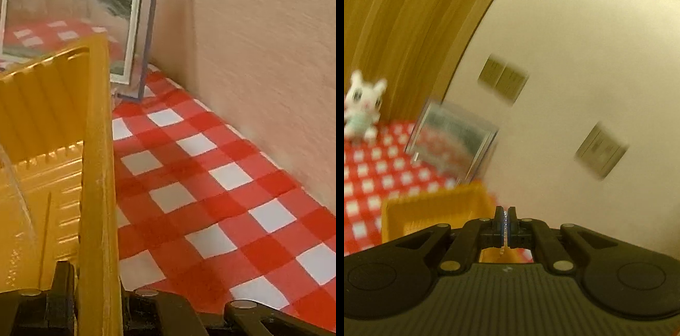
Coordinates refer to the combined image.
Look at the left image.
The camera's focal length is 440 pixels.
If I'm looking through this camera, how far away is the red-and-white checked cloth at (205, 183)?
A: 163 mm
B: 1499 mm
C: 342 mm
D: 716 mm
C
Quick check: how far is the red-and-white checked cloth at (205, 183) from the spot at pixel (263, 215)?
A: 132 mm
B: 54 mm
C: 85 mm
B
Next: the spot at pixel (117, 47) or the spot at pixel (239, 230), which is closer to the camera?
A: the spot at pixel (117, 47)
B: the spot at pixel (239, 230)
B
